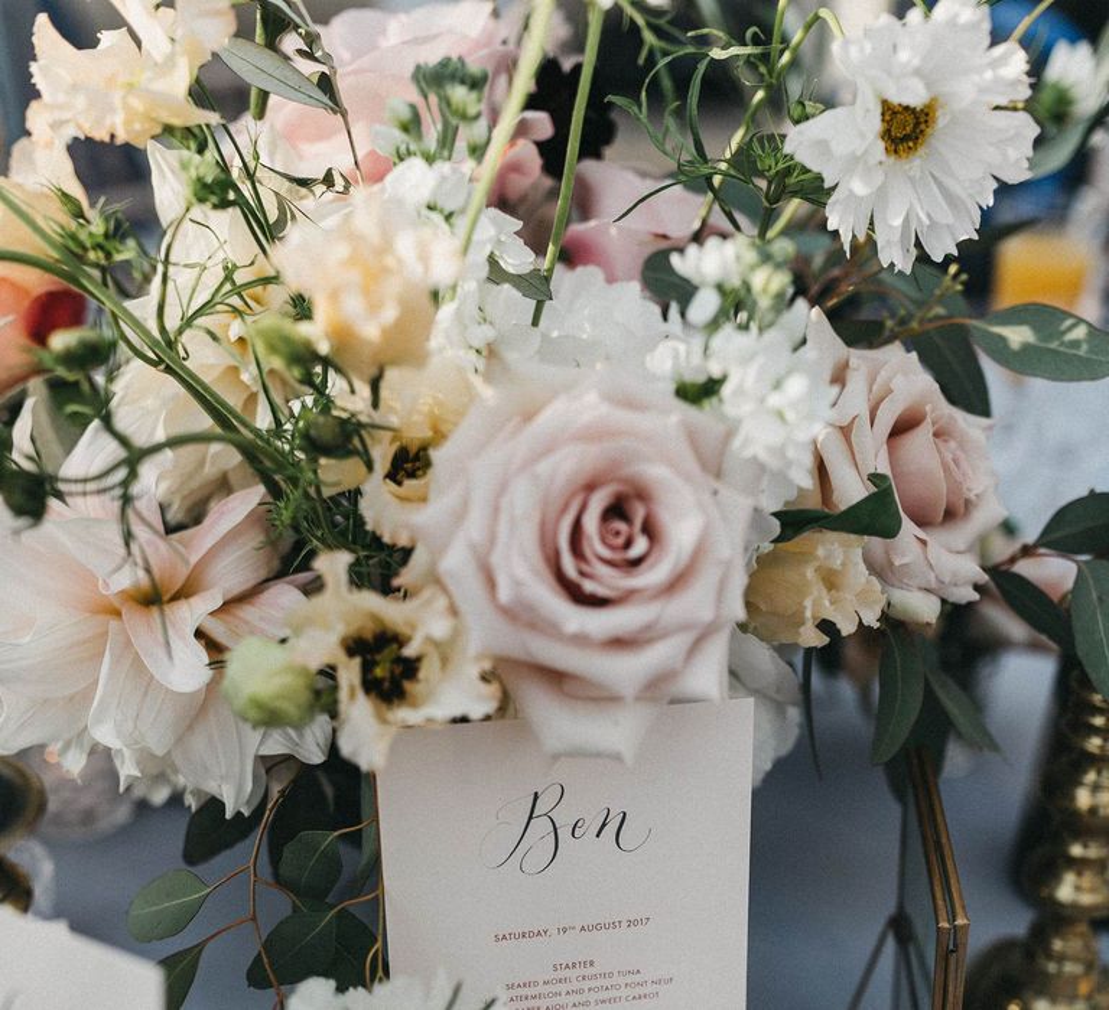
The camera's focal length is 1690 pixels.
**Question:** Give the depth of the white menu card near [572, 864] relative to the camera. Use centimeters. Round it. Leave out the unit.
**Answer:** 50

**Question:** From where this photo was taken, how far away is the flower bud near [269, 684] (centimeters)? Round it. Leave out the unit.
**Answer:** 41

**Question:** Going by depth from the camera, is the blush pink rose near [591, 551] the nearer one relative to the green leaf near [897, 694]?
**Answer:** yep

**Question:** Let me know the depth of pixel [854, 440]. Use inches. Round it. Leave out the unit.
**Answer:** 20

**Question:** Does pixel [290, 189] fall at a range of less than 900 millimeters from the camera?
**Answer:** yep

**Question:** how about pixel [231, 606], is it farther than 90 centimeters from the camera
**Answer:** nope

